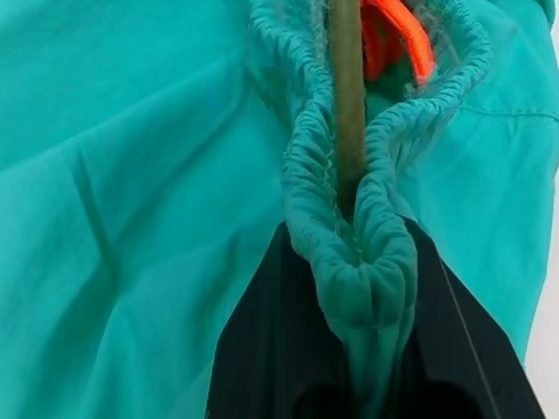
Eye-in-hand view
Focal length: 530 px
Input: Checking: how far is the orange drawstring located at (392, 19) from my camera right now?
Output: 4.2 in
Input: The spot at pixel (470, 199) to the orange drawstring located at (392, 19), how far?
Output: 2.2 in
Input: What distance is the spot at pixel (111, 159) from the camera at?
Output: 4.6 in
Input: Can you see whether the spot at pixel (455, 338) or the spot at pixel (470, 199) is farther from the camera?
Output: the spot at pixel (470, 199)
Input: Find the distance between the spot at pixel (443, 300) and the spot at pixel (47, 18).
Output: 5.1 in
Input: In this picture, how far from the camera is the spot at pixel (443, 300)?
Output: 2.5 in
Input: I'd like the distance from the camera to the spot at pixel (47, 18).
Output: 5.5 in
